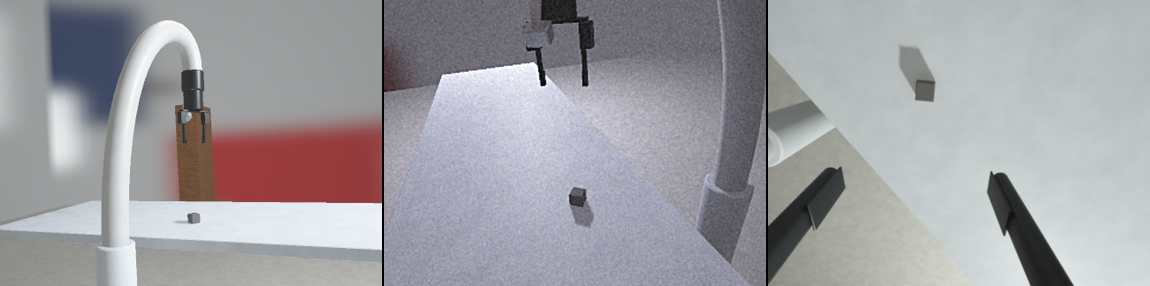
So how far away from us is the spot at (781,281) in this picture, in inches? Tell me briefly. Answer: Its depth is about 65.4 inches.
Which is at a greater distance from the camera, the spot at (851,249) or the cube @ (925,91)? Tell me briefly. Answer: The spot at (851,249) is farther.
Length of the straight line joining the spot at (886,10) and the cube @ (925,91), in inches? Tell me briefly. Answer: Roughly 4.8 inches.
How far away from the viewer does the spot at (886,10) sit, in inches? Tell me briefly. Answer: About 10.3 inches from the camera.
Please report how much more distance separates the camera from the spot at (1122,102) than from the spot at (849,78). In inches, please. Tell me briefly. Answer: About 2.4 inches further away.
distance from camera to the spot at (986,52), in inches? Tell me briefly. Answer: Somewhere near 11.7 inches.
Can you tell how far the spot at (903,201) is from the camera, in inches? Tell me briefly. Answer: Somewhere near 15.4 inches.
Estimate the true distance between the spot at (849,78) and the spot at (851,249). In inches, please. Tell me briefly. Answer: Roughly 70.7 inches.
